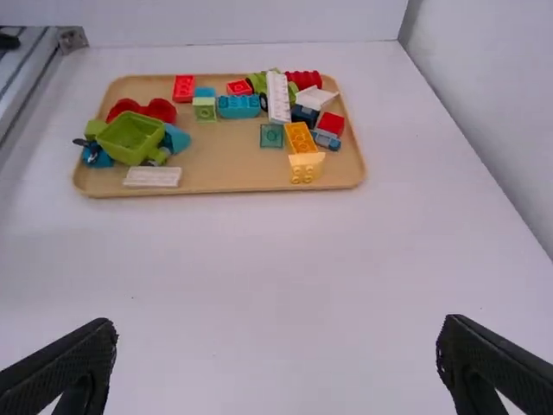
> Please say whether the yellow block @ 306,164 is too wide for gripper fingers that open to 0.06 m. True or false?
False.
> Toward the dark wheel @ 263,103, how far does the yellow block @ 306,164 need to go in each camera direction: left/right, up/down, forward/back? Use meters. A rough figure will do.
Left by 0.06 m / up by 0.11 m / forward by 0.10 m.
